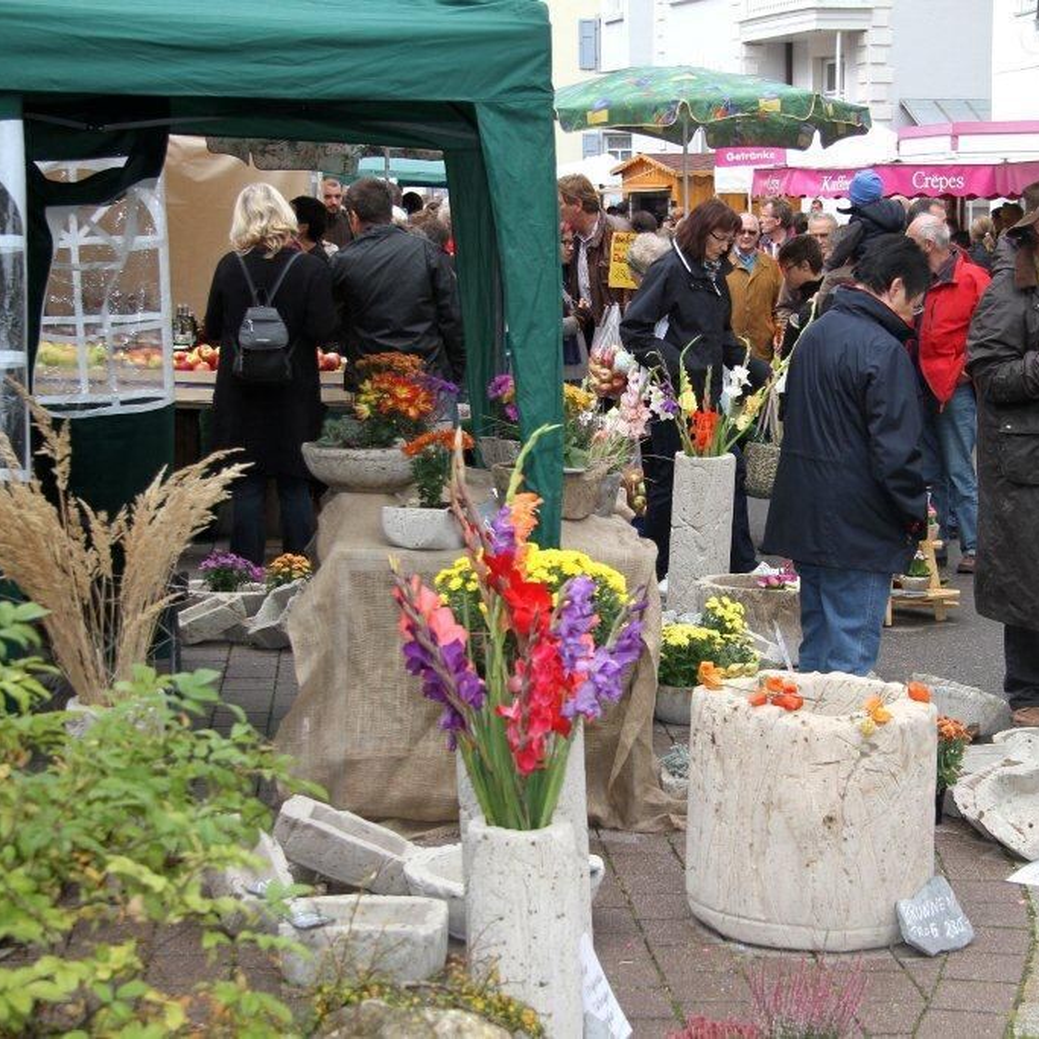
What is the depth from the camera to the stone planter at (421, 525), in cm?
581.2
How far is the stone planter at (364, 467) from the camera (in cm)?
652.0
